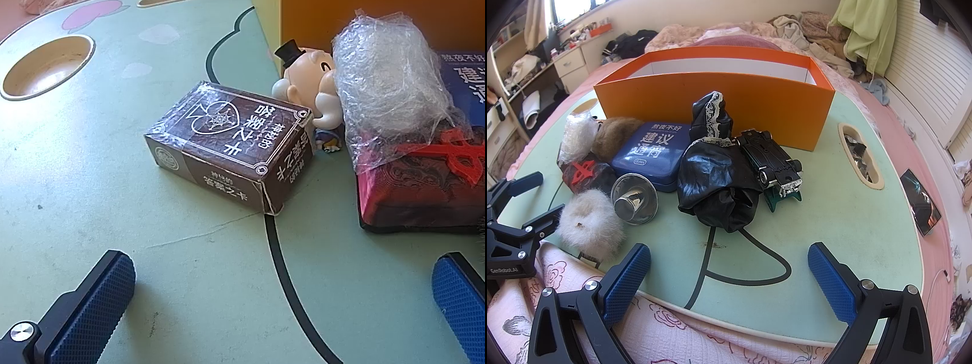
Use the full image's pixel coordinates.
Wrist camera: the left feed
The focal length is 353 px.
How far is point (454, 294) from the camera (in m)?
0.09
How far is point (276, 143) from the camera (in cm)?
12.7
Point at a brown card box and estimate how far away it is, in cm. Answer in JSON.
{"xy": [227, 143], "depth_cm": 12.8}
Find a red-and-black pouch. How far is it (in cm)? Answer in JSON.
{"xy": [433, 184], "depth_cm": 11.5}
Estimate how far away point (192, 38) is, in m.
0.22
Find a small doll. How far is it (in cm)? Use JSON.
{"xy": [313, 80], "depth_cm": 14.4}
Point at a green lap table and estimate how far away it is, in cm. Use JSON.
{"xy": [54, 201], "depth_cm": 13.0}
